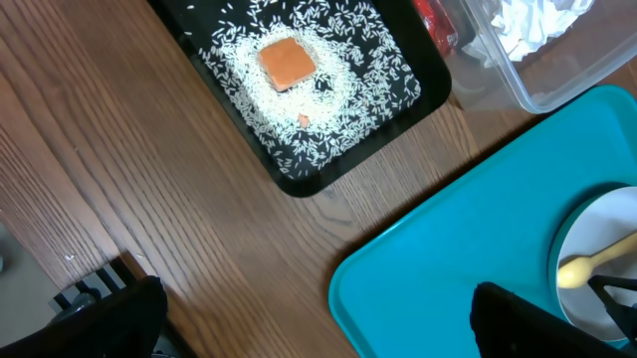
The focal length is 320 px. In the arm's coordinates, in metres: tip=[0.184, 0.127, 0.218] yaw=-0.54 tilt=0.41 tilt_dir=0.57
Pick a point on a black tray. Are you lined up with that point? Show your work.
Black tray: pixel (298, 184)
Spot straight below the gripper: (274, 192)
Error right in the image ≈ 0.022 m
Error up in the image ≈ 0.008 m
Image right, in the arm's axes = (cos(yaw), sin(yaw)) = (cos(-0.54), sin(-0.54)) = (0.858, -0.514)
Image up, in the arm's axes = (-sin(yaw), cos(yaw)) = (0.514, 0.858)
Move = error right · image right + error up · image up = 0.022 · (0.858, -0.514) + 0.008 · (0.514, 0.858) = (0.023, -0.004) m
Goal = tip + move = (0.184, 0.127) + (0.023, -0.004) = (0.207, 0.123) m
Length of the move = √(0.023² + (-0.004)²) = 0.023 m
Lined up (within 0.02 m)? 0.023 ≥ 0.02, so no
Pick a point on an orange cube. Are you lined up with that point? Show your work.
Orange cube: pixel (287, 61)
Spot straight below the gripper: (274, 192)
Error right in the image ≈ 0.009 m
Error up in the image ≈ 0.120 m
Image right, in the arm's axes = (cos(yaw), sin(yaw)) = (cos(-0.54), sin(-0.54)) = (0.858, -0.514)
Image up, in the arm's axes = (-sin(yaw), cos(yaw)) = (0.514, 0.858)
Move = error right · image right + error up · image up = 0.009 · (0.858, -0.514) + 0.120 · (0.514, 0.858) = (0.069, 0.098) m
Goal = tip + move = (0.184, 0.127) + (0.069, 0.098) = (0.253, 0.225) m
Length of the move = √(0.069² + 0.098²) = 0.120 m
Lined up (within 0.02 m)? 0.120 ≥ 0.02, so no
